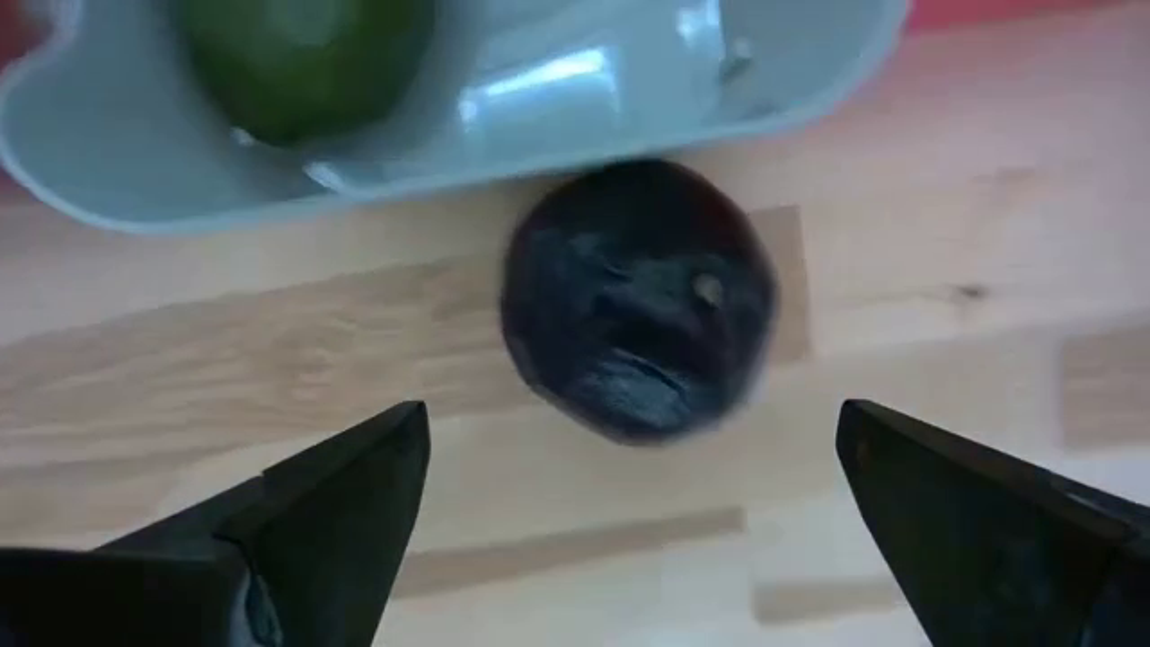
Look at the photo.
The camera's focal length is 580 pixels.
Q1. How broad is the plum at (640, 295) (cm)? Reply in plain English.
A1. A gripper closing on the plum at (640, 295) needs an opening of about 6.3 cm.

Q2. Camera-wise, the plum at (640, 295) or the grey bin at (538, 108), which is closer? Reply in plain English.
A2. Weighing the plum at (640, 295) against the grey bin at (538, 108) for camera distance, the nearer is the plum.

